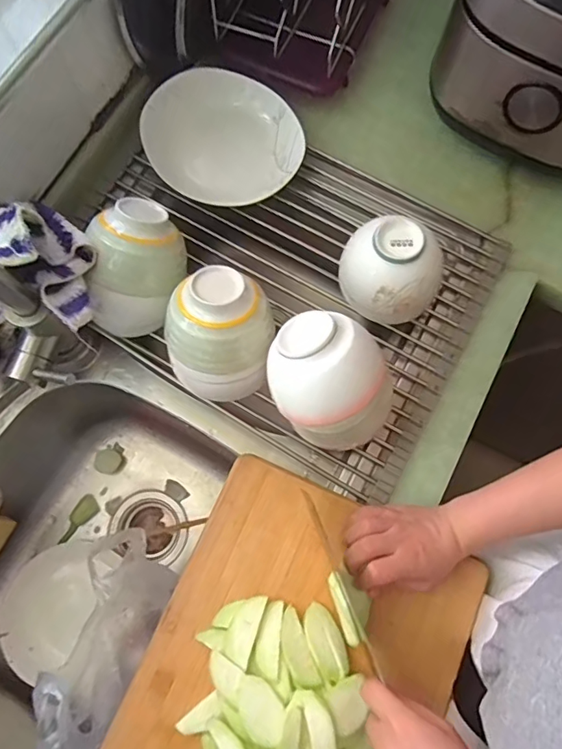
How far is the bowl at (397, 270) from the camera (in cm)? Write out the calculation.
Endpoints: (390, 215), (390, 325)
Physical span ≈ 12.1 cm
Span in the image = 325 − 215 = 110 px
Focal length ≈ 500 px
Depth = focal length × physical span / span in the image = 500 × 12.1 / 110 = 55.0 cm
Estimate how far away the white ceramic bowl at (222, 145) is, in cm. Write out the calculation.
Endpoints: (139, 136), (304, 136)
Physical span ≈ 19.7 cm
Span in the image = 304 − 139 = 165 px
Depth = focal length × physical span / span in the image = 500 × 19.7 / 165 = 59.7 cm
